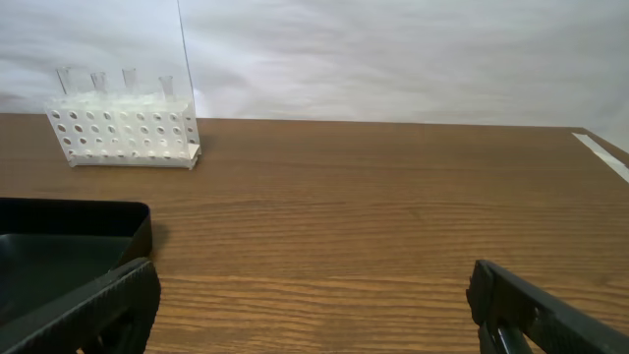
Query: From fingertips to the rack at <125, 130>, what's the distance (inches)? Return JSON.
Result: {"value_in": 16.9}
